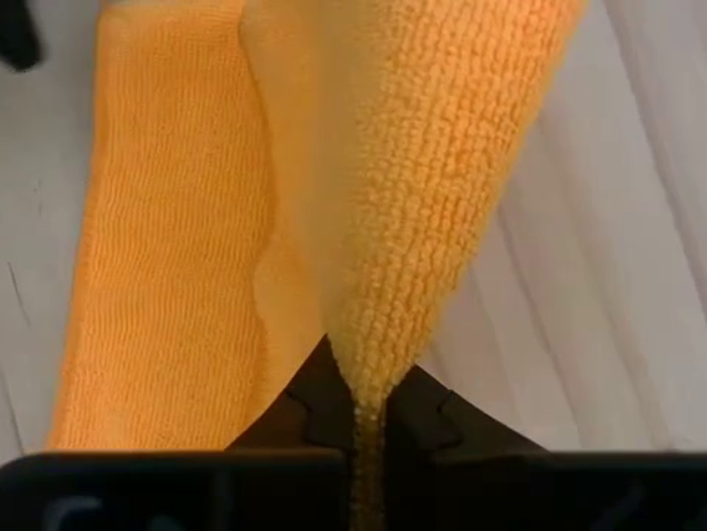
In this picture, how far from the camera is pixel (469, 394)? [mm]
Close to 177 mm.
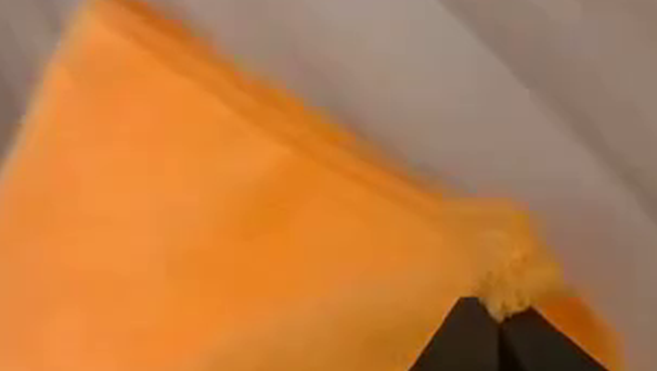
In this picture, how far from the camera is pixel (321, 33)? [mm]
Close to 190 mm.
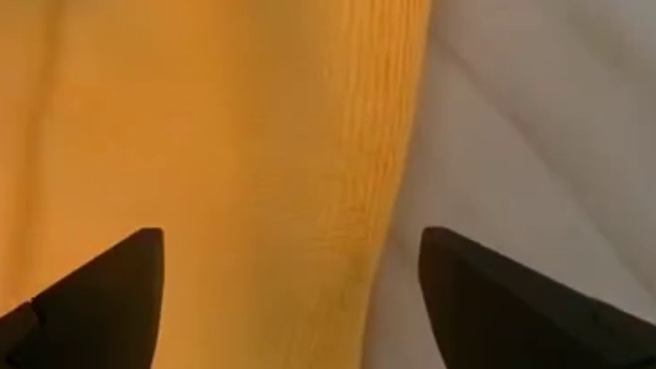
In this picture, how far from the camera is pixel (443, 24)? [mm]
Close to 147 mm.
